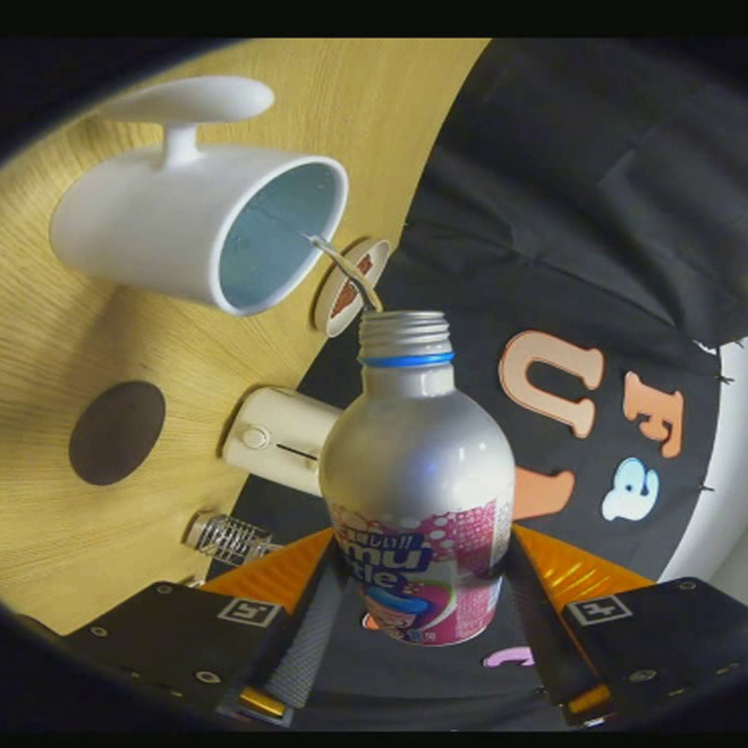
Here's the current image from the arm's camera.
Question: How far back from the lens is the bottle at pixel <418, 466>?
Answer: 10.0 centimetres

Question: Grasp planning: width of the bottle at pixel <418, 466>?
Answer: 6.1 centimetres

